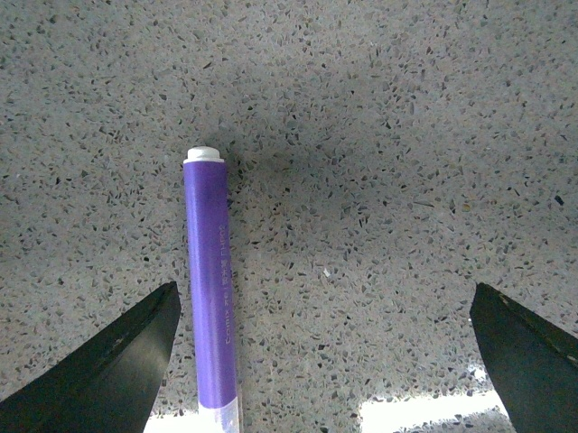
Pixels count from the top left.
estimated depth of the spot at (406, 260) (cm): 14.7
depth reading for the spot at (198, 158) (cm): 13.1
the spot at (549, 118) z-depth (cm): 14.5
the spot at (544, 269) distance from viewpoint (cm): 14.7
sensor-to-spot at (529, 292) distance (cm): 14.7
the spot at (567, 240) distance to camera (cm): 14.6
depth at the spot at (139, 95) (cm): 14.5
